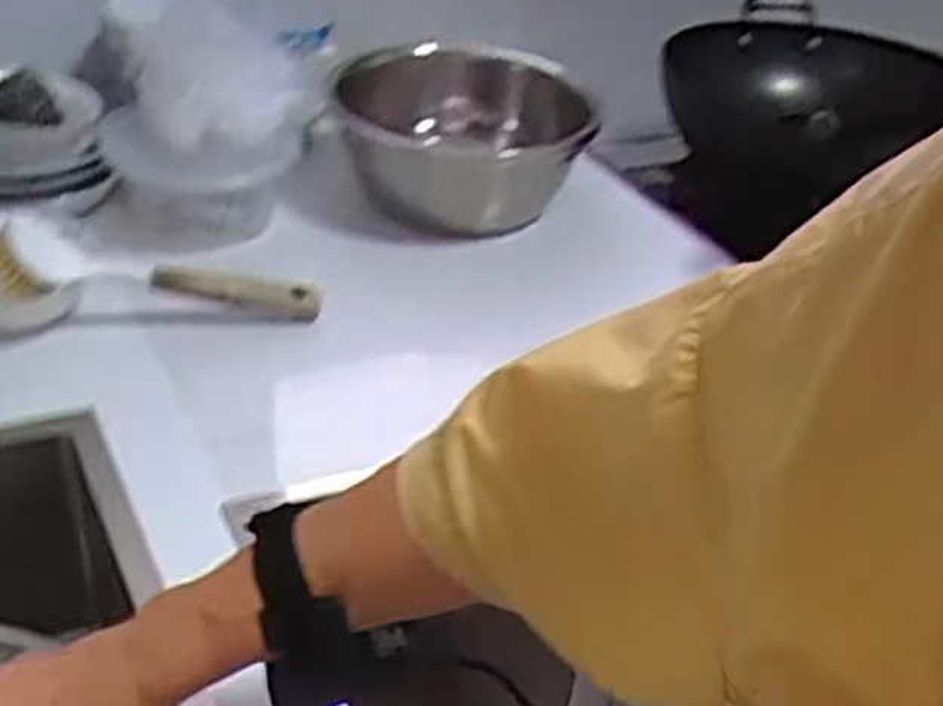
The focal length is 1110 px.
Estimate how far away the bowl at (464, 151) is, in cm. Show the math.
Edges: (335, 122), (601, 122)
Real size ≈ 25.4 cm
Apparent size = 601 − 335 = 266 px
Depth = focal length × real size ÷ apparent size = 1110 × 25.4 ÷ 266 = 106.0 cm
